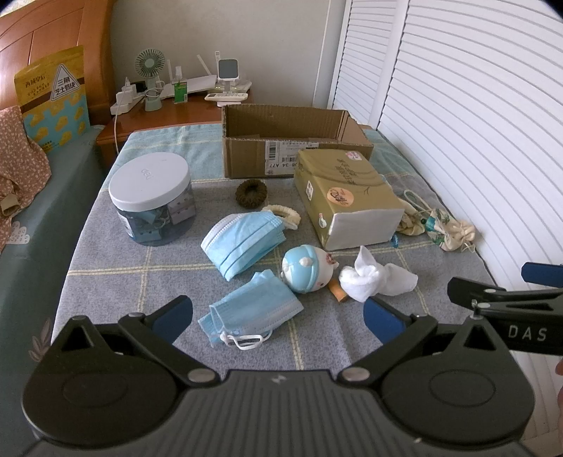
Which is more close to camera, the lidded jar located at <151, 196> or the dark scrunchie located at <251, 193>? -> The lidded jar
quick check: the plaid blanket located at <140, 267> or the open cardboard box located at <281, 123> closer to cam? -> The plaid blanket
In this image, is point <275, 181> over 8 inches away from the camera? -> Yes
Next, the distance between the lidded jar located at <151, 196> and the dark scrunchie located at <251, 193>. -> 5.8 inches
